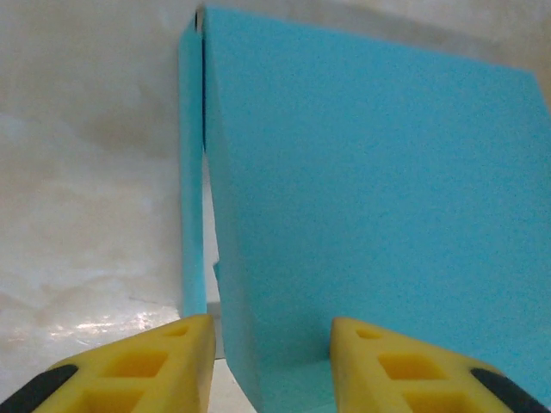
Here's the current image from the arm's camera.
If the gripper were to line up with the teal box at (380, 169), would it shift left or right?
For the teal box at (380, 169), it's right.

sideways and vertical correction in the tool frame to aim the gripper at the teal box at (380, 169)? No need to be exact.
The gripper should go 4 cm to the right and 3 cm up.

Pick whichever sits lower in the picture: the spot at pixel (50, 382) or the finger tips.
In the picture, the spot at pixel (50, 382) appears lower than the finger tips.

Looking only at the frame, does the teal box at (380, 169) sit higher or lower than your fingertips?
In the frame, the teal box at (380, 169) appears higher than the fingertips.

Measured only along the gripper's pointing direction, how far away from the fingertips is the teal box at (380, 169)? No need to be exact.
6 cm more.

